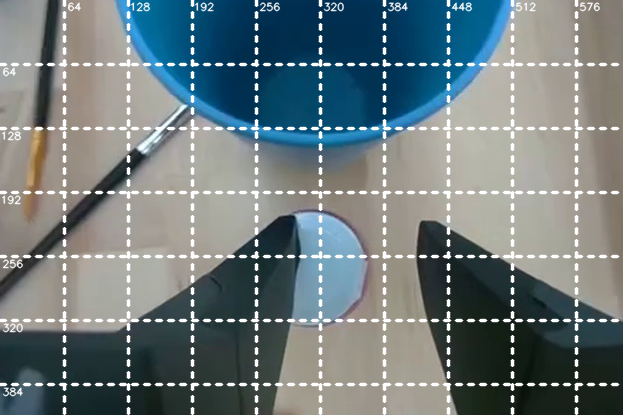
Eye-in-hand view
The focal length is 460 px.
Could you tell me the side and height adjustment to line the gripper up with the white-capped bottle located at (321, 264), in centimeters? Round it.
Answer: 1 centimeter left and 1 centimeter down.
